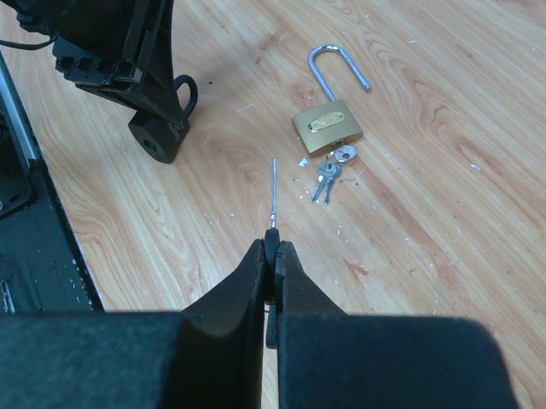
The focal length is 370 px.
Prompt: The spot at pixel (532,217) or the spot at pixel (220,70), which one's closer? Answer in a sentence.
Response: From the camera's viewpoint, the closer of the spot at pixel (220,70) and the spot at pixel (532,217) is the spot at pixel (532,217).

Prompt: The spot at pixel (305,143) or the spot at pixel (486,310), which one's closer? Answer in a sentence.
Response: From the camera's viewpoint, the closer of the spot at pixel (486,310) and the spot at pixel (305,143) is the spot at pixel (486,310).

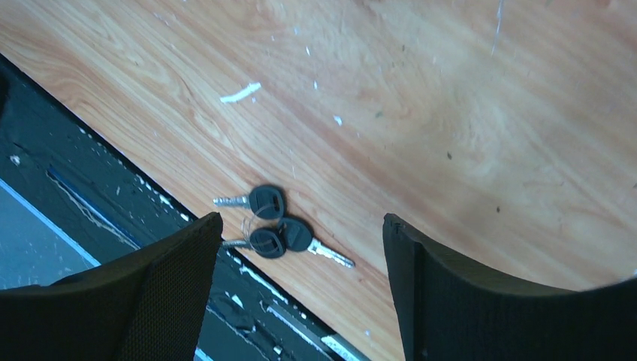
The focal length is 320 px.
Prompt: The spot at pixel (209,188) or the spot at pixel (359,31), which one's closer? Answer in a sentence.
Response: From the camera's viewpoint, the closer of the spot at pixel (359,31) and the spot at pixel (209,188) is the spot at pixel (359,31).

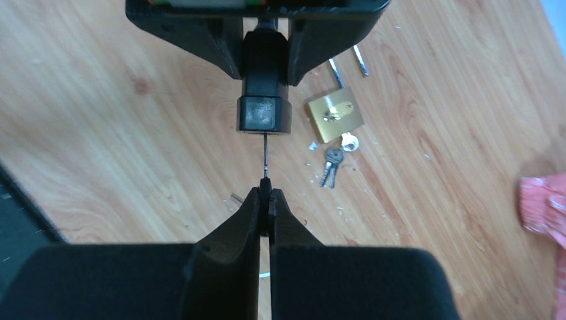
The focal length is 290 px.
Prompt: The spot at pixel (530,135) or the spot at pixel (272,214), which one's closer? Answer in a sentence.
Response: From the camera's viewpoint, the closer of the spot at pixel (272,214) and the spot at pixel (530,135) is the spot at pixel (272,214).

